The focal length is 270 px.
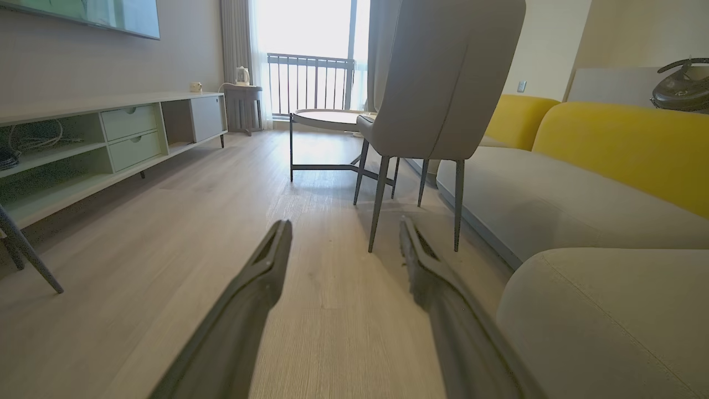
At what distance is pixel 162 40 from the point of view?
2.29m

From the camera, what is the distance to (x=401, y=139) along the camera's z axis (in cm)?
100.3

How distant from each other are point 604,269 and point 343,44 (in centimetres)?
415.2

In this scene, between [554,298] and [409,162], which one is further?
[409,162]

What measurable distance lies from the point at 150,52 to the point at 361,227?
7.527 feet

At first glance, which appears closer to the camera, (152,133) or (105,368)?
(105,368)

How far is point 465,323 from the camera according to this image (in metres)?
0.06

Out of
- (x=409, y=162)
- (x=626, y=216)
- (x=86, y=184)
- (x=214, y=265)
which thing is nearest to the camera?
(x=626, y=216)

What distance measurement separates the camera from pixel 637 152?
1.19 m

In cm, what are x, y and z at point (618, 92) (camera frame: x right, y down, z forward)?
(170.8, -62.0, 164.0)

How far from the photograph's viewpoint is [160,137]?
66.41 inches

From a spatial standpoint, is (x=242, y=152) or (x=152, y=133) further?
(x=242, y=152)

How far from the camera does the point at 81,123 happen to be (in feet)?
3.96

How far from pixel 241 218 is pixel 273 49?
3228 mm

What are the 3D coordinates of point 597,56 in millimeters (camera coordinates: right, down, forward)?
(1879, -1020, 1970)

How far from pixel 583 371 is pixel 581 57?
2.42 metres

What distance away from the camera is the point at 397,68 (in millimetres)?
878

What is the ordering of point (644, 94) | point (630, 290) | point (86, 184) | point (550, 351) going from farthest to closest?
point (644, 94) → point (86, 184) → point (550, 351) → point (630, 290)

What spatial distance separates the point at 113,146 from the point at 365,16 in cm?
355.9

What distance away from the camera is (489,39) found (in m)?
0.82

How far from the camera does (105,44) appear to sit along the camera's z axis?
1696 millimetres

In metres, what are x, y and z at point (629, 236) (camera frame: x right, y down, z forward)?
(0.769, 0.134, 0.710)

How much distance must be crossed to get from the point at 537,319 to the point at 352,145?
2.84 metres
